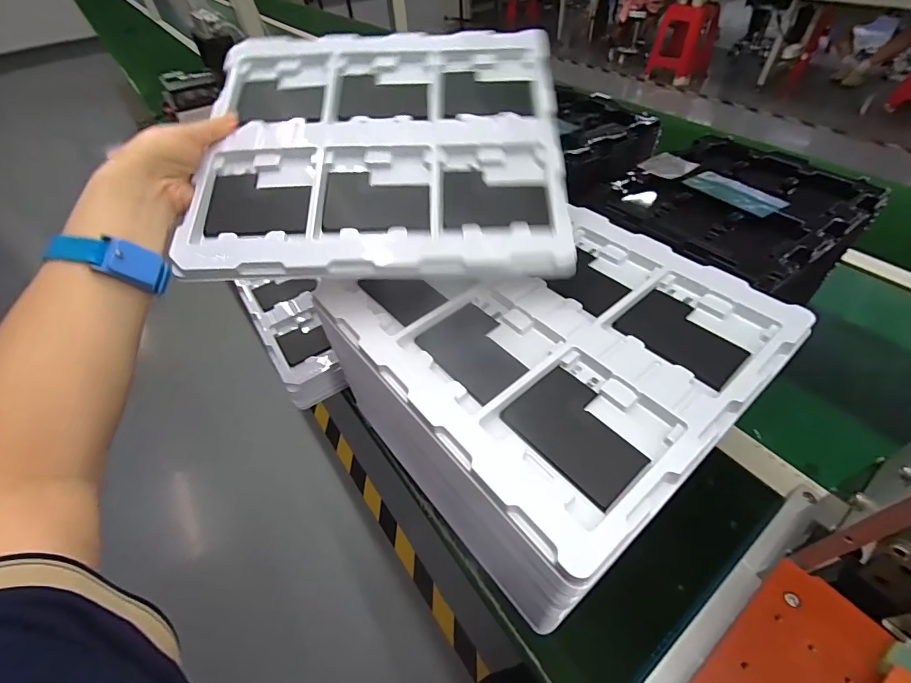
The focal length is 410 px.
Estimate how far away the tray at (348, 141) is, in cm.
37.6
